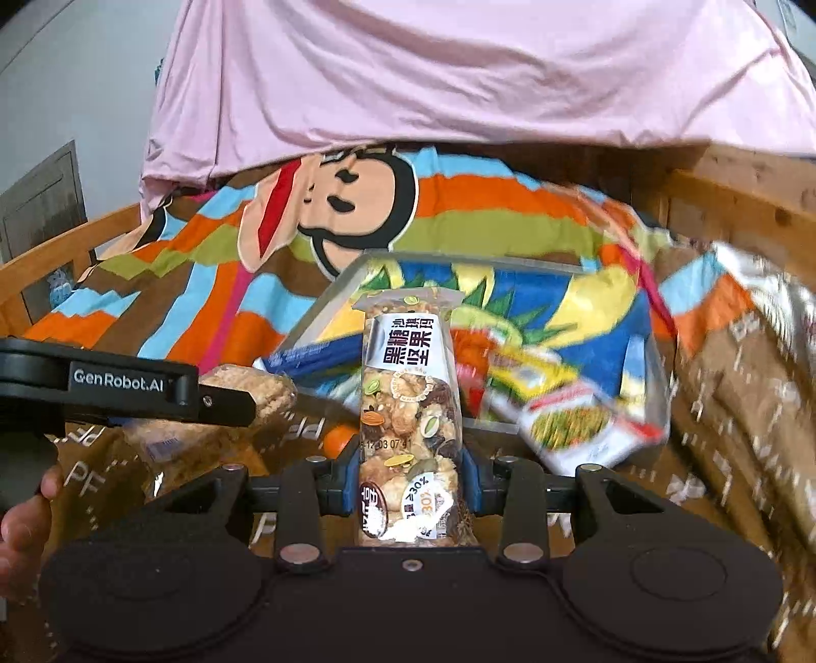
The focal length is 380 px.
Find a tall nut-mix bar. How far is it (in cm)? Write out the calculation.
Pixel: (408, 408)
Edge pixels: (360, 420), (461, 416)
Apparent size = √((461 − 360)² + (420 − 416)²) = 101 px
Actual size ≈ 3.4 cm
Depth = focal length × actual size ÷ apparent size = 380 × 3.4 ÷ 101 = 12.8 cm
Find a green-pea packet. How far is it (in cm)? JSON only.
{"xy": [571, 423], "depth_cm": 24.0}
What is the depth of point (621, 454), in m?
0.201
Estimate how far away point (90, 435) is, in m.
0.255
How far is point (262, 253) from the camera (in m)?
0.488
